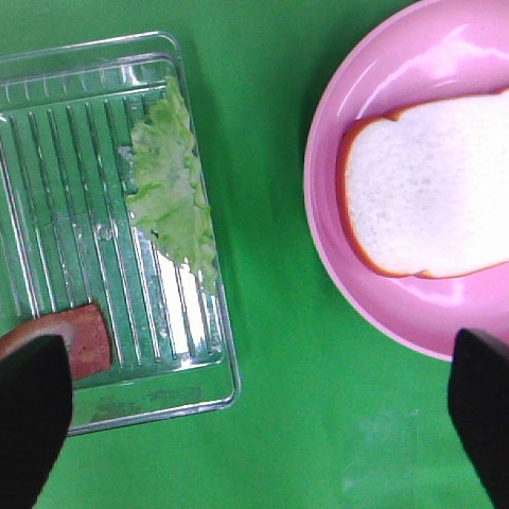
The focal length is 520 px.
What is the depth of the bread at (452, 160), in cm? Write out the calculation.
Physical span ≈ 9.9 cm
Edge pixels: (446, 99), (464, 273)
Span in pixels = √((464 - 446)² + (273 - 99)²) = 175 px
Distance = focal length · physical span / span in pixels = 520 · 9.9 / 175 = 29.4 cm
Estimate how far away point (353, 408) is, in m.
0.34
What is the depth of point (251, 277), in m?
0.32
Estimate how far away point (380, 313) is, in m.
0.30
